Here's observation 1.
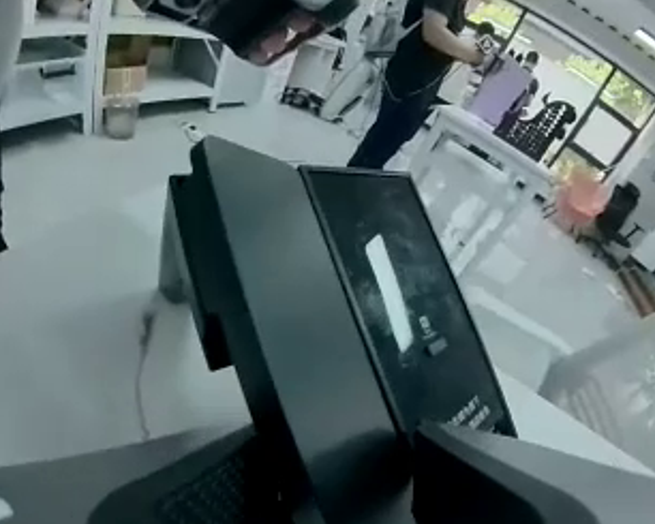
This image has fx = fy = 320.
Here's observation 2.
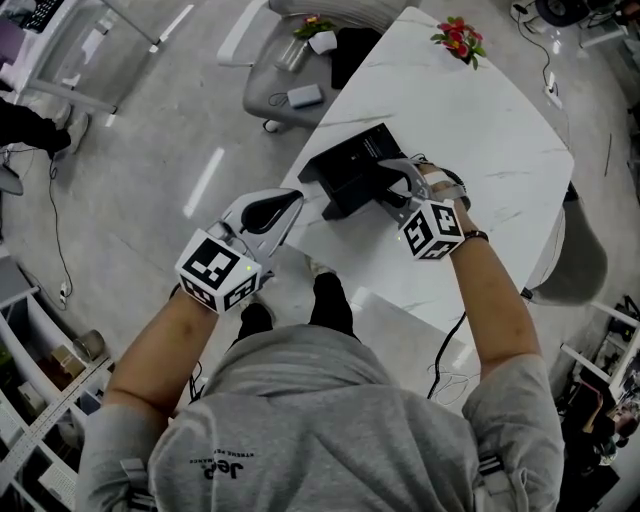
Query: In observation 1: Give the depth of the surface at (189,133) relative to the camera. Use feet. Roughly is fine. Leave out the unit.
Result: 6
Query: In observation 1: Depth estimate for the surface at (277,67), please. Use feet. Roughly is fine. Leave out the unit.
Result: 9
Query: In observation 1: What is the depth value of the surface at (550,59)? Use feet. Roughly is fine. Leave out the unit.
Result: 13
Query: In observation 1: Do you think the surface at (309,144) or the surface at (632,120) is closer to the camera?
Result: surface at (309,144)
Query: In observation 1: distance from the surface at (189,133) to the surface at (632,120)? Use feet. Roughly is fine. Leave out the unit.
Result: 20
